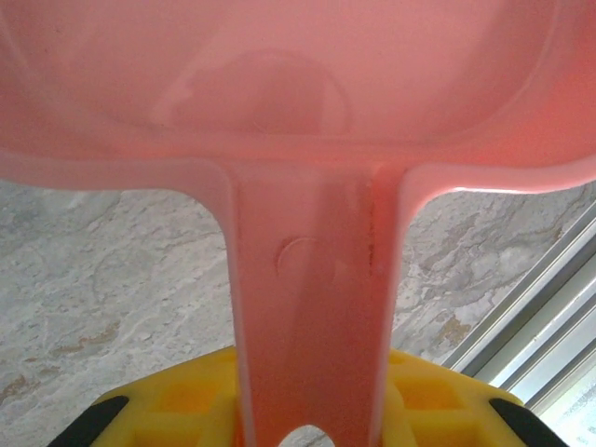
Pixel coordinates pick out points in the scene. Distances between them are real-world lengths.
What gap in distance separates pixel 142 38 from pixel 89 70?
1.4cm

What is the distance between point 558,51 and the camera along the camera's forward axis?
0.08 meters

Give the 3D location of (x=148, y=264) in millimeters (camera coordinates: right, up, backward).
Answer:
(-68, -18, -160)

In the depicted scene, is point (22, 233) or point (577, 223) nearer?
point (22, 233)

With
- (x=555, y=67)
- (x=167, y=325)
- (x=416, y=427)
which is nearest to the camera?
(x=416, y=427)

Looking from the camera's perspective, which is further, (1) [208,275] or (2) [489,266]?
(2) [489,266]

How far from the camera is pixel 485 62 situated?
0.282 ft

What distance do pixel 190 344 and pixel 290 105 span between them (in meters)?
0.14

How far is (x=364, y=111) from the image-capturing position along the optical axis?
8.8 centimetres

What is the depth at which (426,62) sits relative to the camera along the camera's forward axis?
8.7cm

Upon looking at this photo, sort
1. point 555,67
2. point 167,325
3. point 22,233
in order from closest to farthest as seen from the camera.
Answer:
1. point 555,67
2. point 22,233
3. point 167,325

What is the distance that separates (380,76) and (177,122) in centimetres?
5.0

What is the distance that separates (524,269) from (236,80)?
7.23 inches

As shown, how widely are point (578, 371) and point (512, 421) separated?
9.49 inches

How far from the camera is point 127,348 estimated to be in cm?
17.5

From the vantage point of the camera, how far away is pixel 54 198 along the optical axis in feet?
0.47

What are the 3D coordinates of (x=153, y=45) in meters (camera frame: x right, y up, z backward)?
(-0.034, 0.041, -0.082)

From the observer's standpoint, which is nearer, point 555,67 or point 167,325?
point 555,67

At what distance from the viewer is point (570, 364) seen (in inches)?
9.15

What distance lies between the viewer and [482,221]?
0.18m

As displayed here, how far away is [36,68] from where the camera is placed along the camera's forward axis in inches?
3.11

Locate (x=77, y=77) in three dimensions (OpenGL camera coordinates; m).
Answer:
(-0.051, 0.033, -0.081)

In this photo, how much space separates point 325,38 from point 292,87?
0.043 ft
